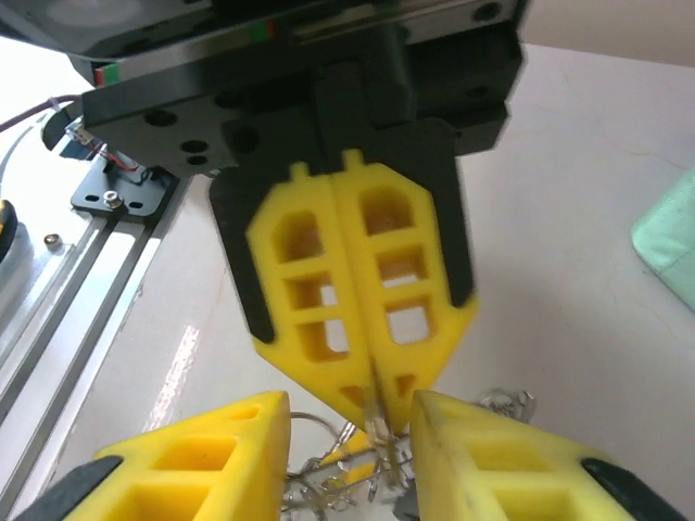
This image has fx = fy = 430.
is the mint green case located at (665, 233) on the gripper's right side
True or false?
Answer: True
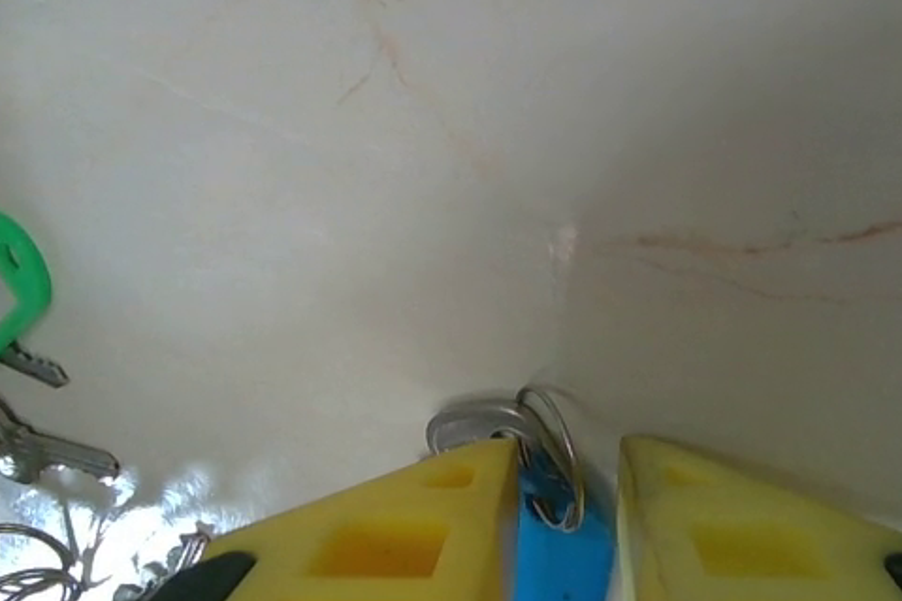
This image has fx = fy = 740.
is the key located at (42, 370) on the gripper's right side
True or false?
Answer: False
